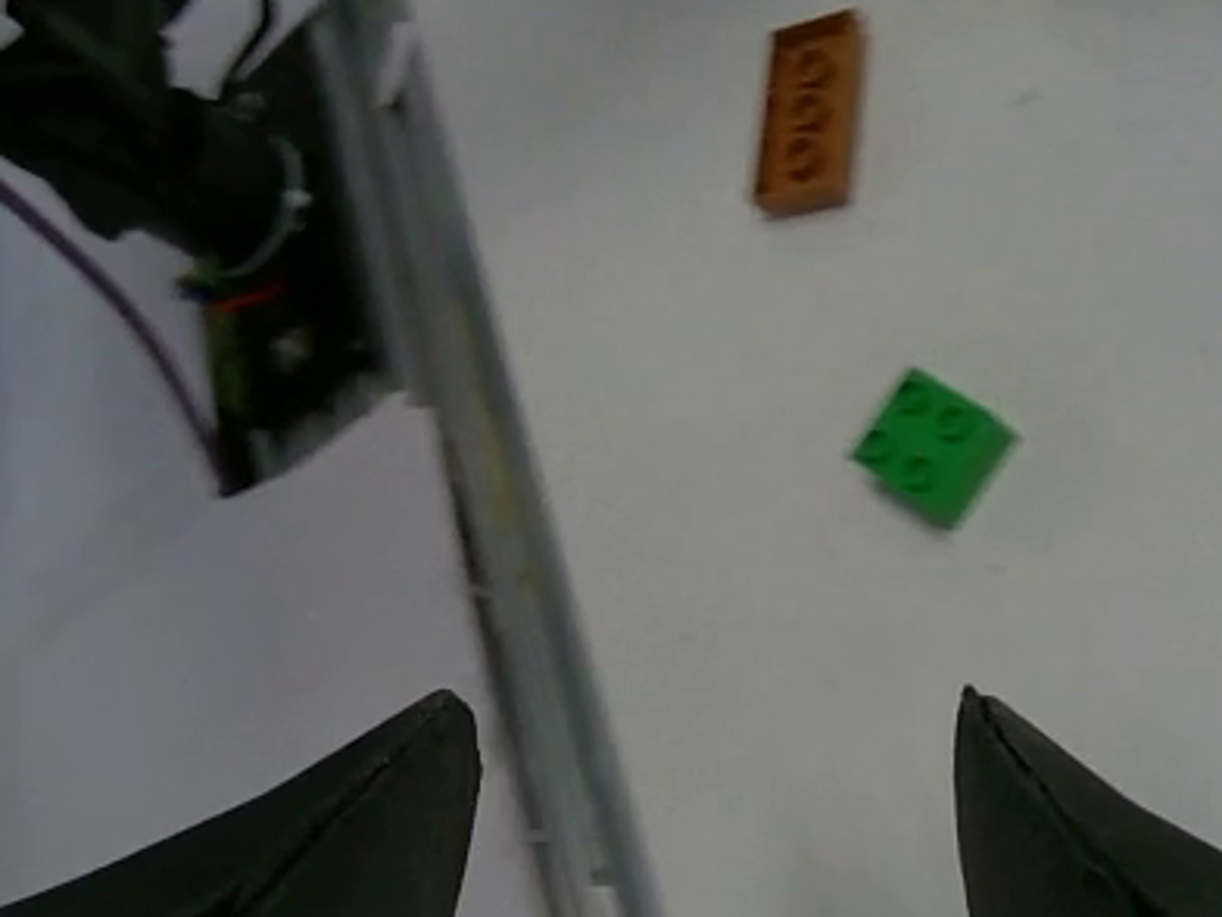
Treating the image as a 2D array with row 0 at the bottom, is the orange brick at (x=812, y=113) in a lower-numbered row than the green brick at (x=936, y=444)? No
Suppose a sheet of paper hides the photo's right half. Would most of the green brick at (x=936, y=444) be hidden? Yes
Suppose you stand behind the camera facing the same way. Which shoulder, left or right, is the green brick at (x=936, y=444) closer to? Right
